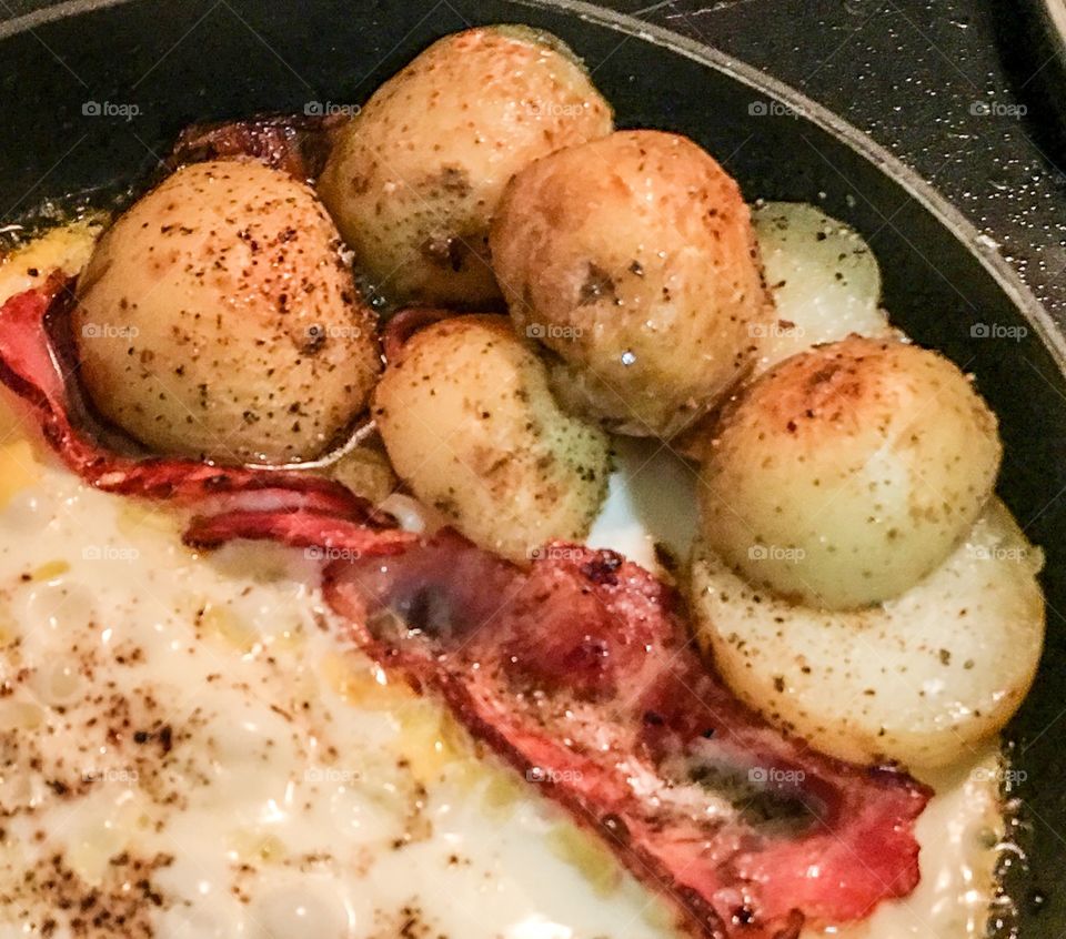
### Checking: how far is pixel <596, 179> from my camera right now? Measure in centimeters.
25.1

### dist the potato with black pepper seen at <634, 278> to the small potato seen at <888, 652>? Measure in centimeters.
6.5

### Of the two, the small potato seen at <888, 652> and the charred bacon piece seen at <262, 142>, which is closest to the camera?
small potato

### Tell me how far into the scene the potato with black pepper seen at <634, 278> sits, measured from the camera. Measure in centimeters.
24.9

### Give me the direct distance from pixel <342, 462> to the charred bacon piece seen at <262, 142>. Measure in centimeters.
6.0

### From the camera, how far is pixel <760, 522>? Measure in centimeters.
25.2

